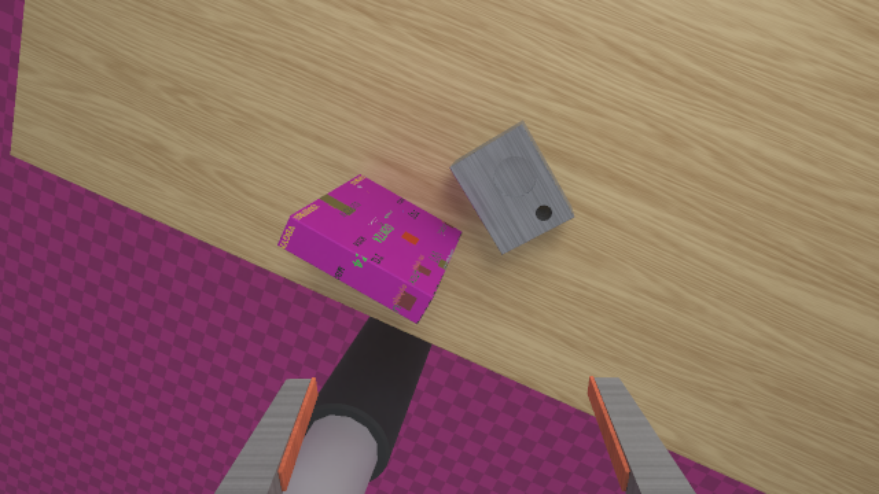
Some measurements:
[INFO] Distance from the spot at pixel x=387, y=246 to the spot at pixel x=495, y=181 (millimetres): 97
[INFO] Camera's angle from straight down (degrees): 21
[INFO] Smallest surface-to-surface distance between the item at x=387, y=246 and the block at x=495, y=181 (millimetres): 25
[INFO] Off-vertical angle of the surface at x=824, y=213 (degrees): 90
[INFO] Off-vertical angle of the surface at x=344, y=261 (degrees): 90
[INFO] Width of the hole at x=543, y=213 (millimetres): 11
